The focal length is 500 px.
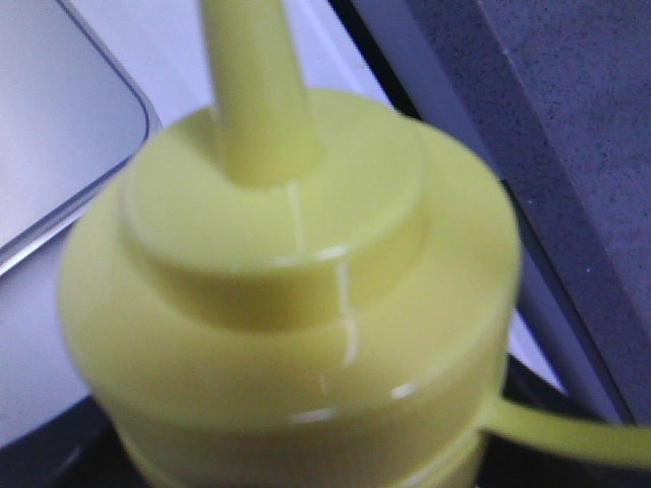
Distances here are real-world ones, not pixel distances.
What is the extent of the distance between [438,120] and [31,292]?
0.26m

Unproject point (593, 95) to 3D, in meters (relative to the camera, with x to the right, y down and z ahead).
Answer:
(0.172, -0.087, 0.321)

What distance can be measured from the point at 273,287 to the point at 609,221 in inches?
12.44

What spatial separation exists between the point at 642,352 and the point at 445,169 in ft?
1.14

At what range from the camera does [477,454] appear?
0.07 meters

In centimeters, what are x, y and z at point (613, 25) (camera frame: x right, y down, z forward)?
(20.1, -14.2, 34.8)

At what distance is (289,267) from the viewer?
6.0 centimetres

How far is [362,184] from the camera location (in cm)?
6.7

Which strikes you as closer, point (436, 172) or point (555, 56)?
point (436, 172)

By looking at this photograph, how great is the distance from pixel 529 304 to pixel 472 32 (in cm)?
23.4

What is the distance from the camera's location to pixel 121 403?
61mm

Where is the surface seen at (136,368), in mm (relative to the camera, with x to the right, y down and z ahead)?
(-23, 17, 62)

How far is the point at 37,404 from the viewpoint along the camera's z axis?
214mm

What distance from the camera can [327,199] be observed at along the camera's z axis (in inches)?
2.60

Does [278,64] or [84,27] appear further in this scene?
[84,27]

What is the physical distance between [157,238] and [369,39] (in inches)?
12.29

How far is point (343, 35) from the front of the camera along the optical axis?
33.5cm

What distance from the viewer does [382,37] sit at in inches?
13.06

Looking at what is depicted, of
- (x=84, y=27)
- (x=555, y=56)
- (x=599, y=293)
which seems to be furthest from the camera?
(x=599, y=293)

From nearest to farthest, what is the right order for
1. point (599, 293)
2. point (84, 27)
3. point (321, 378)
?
point (321, 378)
point (84, 27)
point (599, 293)

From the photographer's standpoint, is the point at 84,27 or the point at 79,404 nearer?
the point at 79,404

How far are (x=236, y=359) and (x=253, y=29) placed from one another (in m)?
0.04

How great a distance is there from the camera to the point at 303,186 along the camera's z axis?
6.8 cm
